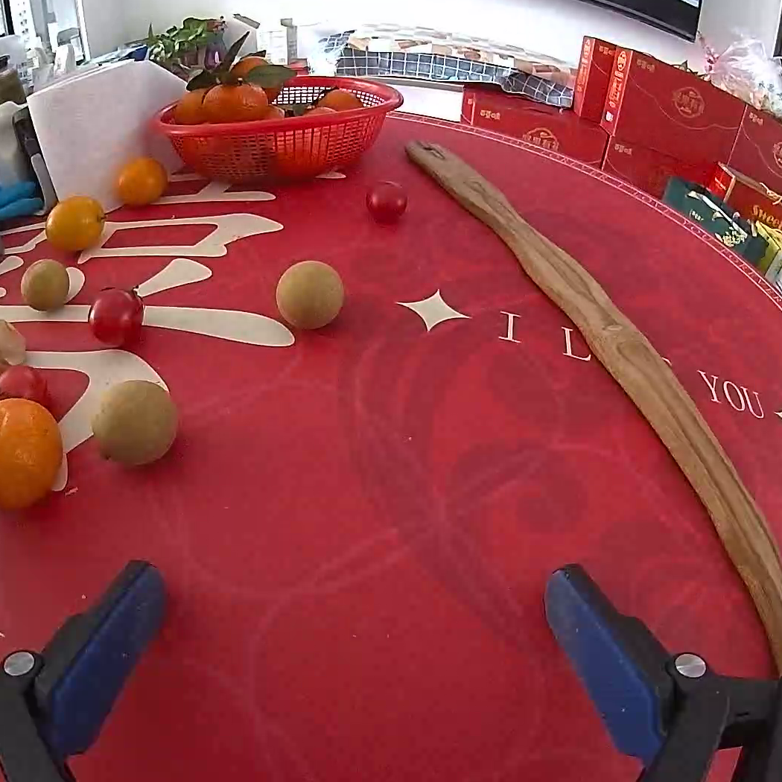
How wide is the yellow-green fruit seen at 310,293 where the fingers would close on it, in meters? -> 0.024 meters or so.
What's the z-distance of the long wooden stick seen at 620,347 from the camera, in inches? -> It's roughly 6.2 inches from the lens.
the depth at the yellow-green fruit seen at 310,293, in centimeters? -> About 15.5 centimeters from the camera.
